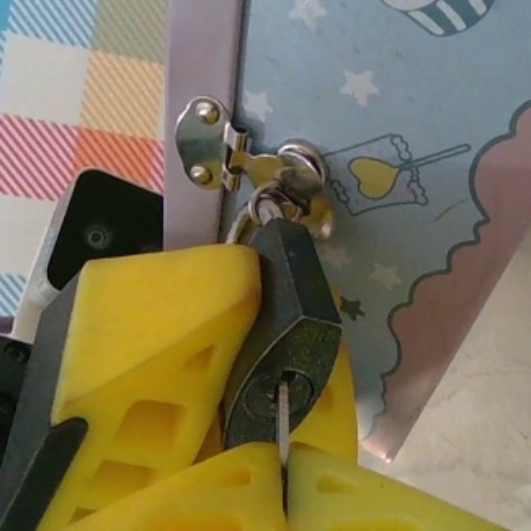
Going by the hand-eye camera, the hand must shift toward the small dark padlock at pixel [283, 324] up.
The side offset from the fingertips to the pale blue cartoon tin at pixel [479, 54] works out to 29 mm to the right.
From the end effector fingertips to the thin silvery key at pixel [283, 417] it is 9 mm.
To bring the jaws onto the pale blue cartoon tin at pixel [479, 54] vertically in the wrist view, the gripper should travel 55 mm up.
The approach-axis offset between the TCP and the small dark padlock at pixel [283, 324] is 12 mm.
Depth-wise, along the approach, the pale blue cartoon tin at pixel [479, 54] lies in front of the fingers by 29 mm.
